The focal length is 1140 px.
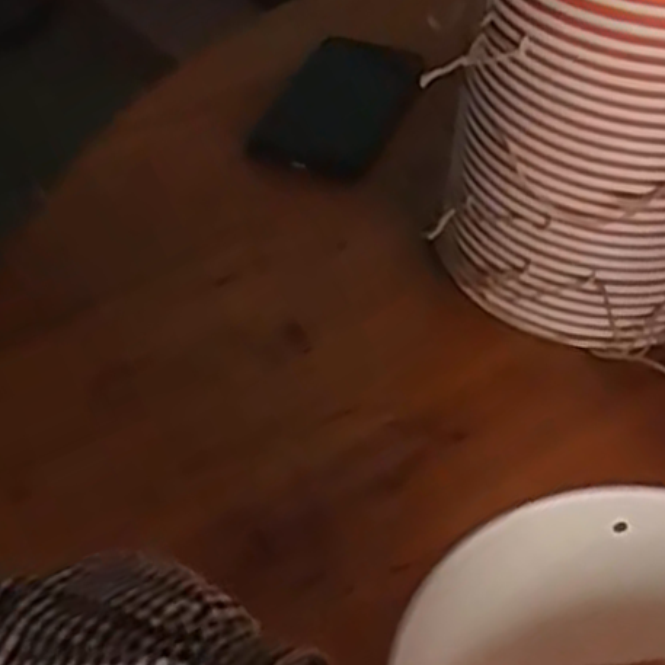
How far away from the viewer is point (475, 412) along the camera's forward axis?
0.571 metres

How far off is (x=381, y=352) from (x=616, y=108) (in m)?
0.175

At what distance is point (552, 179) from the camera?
553 mm

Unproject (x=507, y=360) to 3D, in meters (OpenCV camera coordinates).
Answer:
(0.092, 0.014, 0.597)

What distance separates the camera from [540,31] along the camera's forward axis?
1.696ft

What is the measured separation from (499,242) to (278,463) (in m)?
0.165

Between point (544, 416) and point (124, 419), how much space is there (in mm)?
205

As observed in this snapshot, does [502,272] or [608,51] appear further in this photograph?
[502,272]

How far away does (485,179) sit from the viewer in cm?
57.9

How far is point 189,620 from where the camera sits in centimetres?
27.5

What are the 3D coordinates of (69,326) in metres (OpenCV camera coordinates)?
(-0.137, -0.004, 0.602)

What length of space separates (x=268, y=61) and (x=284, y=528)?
0.399 metres

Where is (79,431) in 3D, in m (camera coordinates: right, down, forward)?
(-0.118, 0.045, 0.542)

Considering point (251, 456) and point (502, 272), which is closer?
point (251, 456)

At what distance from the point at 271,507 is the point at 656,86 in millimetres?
258

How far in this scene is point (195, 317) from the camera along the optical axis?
0.601 m

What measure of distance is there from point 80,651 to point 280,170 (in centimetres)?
48.1

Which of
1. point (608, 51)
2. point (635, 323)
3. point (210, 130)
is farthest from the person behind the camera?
point (210, 130)

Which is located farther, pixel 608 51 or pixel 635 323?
pixel 635 323

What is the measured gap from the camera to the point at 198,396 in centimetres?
56.1

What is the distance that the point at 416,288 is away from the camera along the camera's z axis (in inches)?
24.87

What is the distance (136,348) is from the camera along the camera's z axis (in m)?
0.586

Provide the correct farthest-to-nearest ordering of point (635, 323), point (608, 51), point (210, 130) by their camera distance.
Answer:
point (210, 130) → point (635, 323) → point (608, 51)
